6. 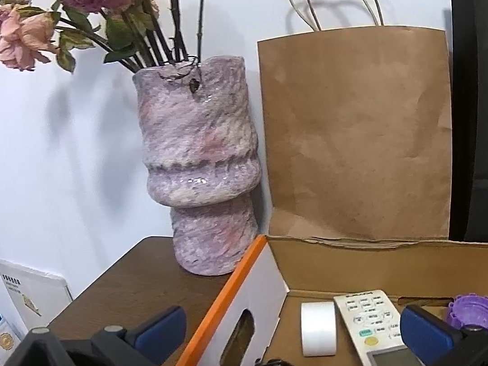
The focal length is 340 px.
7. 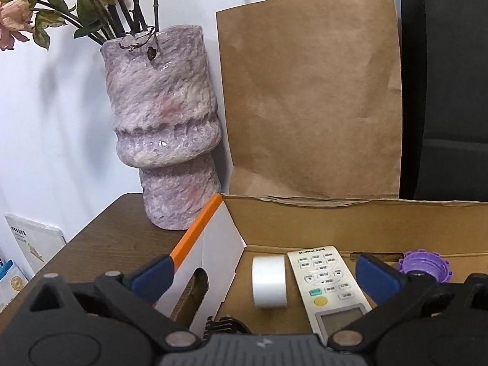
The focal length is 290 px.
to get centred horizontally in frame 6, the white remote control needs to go left.
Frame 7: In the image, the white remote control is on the right.
